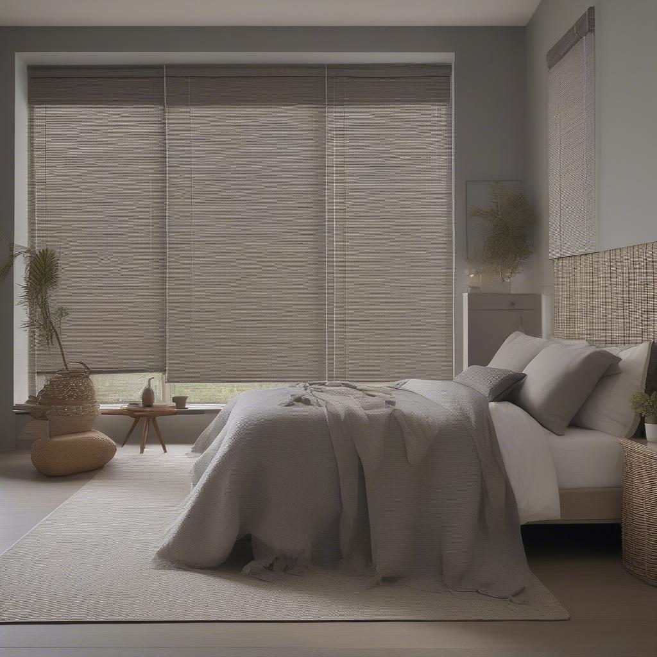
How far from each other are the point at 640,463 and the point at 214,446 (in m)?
2.07

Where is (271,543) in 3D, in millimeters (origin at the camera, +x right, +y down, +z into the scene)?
(-236, 885, 2781)

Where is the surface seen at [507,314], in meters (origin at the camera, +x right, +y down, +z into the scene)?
(1.32, -0.11, 5.00)

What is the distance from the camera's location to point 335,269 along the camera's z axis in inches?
226

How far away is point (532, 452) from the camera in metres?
2.88

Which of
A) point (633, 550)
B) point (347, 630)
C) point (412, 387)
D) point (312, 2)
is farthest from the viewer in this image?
point (312, 2)

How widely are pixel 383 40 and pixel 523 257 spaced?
6.91 ft

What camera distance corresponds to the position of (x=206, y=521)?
2.79 m

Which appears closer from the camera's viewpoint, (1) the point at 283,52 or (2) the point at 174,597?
(2) the point at 174,597

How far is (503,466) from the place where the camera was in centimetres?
281

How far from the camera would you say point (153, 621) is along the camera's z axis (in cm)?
233

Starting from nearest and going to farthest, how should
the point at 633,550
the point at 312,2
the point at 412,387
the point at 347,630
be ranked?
the point at 347,630
the point at 633,550
the point at 412,387
the point at 312,2

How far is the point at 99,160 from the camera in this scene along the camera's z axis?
5.75 meters

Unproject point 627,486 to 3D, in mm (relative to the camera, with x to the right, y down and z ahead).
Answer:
(1245, 657, 2818)

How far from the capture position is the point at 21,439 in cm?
536

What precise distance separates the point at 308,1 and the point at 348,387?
296cm

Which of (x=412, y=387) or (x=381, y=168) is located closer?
(x=412, y=387)

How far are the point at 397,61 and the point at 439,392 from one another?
345cm

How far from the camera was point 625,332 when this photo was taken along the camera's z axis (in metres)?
3.62

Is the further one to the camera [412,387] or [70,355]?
[70,355]

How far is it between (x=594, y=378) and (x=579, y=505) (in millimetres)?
611

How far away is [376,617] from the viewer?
2.39 m

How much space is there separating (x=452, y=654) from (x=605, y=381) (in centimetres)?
163
